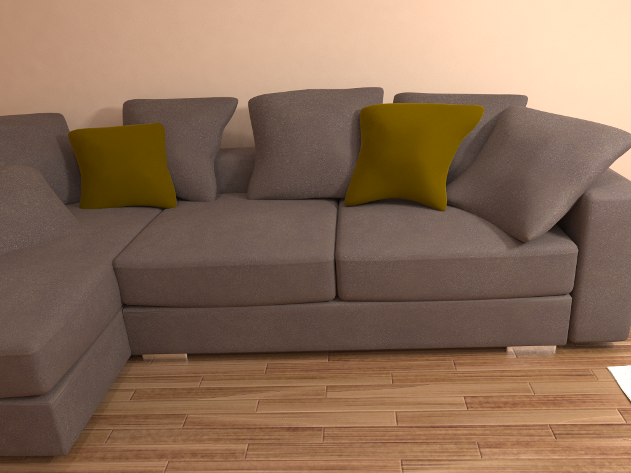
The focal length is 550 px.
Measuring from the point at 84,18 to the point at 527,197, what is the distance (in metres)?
2.86

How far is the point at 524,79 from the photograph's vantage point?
3404 millimetres

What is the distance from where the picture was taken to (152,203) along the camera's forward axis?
306cm

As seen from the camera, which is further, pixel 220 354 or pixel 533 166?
pixel 220 354

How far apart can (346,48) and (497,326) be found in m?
1.95

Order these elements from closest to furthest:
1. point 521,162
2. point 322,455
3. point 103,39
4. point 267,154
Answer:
point 322,455 → point 521,162 → point 267,154 → point 103,39

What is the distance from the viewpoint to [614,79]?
11.1ft

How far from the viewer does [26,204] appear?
8.56 ft

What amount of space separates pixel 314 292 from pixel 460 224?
0.73 meters

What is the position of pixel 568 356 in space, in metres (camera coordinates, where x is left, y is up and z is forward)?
(-1.14, -0.54, 2.47)

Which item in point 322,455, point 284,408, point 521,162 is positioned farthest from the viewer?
point 521,162

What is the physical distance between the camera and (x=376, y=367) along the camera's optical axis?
2.48 m

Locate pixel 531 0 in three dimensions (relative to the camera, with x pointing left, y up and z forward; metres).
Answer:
(-1.28, 1.40, 3.24)

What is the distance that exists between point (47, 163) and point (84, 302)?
1.28m

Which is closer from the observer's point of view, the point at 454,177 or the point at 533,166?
the point at 533,166

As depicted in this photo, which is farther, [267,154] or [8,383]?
[267,154]

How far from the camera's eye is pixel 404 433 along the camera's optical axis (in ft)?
6.85

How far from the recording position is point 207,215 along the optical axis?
2825mm

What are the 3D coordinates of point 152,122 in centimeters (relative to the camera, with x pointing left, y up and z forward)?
(95, 67, 319)

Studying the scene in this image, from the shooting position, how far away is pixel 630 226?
7.30ft

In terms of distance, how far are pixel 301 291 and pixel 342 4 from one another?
188cm

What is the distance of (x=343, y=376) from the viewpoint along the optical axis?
8.00 ft

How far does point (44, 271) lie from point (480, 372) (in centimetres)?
193
